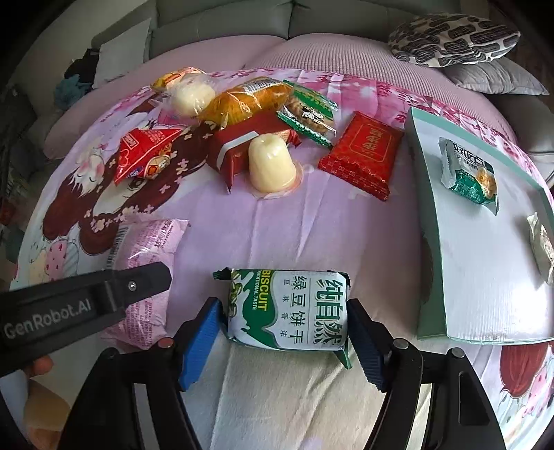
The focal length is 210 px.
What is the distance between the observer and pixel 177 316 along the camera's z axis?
0.123 metres

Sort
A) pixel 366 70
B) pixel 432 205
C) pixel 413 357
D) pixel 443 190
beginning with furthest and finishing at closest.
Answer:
pixel 366 70 → pixel 443 190 → pixel 432 205 → pixel 413 357

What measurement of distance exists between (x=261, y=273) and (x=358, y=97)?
0.864 feet

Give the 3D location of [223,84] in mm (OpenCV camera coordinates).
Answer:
(-91, -252, 258)

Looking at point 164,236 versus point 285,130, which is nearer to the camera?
point 164,236

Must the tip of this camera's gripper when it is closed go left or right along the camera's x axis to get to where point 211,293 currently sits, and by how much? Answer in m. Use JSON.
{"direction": "left", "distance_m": 0.045}

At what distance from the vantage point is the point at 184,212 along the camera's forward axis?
15.7cm

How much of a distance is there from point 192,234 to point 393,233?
0.480ft

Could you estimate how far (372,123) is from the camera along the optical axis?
0.600 feet

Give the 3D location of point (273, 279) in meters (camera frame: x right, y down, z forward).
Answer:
(-0.004, 0.018, 0.107)

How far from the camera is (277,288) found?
10.5 centimetres

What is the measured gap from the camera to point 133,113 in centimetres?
24.5

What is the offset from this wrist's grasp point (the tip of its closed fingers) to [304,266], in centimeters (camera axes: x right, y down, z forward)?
(1.4, -2.3, 0.3)

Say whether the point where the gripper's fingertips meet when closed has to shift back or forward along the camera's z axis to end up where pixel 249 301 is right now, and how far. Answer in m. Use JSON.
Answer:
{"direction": "back", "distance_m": 0.025}

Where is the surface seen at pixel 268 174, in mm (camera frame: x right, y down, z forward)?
(-8, -49, 144)

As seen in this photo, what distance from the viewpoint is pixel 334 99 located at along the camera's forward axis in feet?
0.710

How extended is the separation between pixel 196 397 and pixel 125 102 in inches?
21.06

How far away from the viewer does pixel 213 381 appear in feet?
0.340

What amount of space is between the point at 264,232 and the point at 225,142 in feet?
0.268

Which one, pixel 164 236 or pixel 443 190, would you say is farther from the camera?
pixel 443 190

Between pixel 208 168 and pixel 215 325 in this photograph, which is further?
pixel 208 168

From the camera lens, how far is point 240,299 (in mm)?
105

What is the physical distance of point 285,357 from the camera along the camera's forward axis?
0.109 meters

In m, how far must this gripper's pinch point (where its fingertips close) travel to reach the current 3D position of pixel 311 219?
0.059

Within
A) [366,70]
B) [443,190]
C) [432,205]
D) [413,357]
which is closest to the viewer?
[413,357]

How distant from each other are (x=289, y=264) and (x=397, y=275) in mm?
73
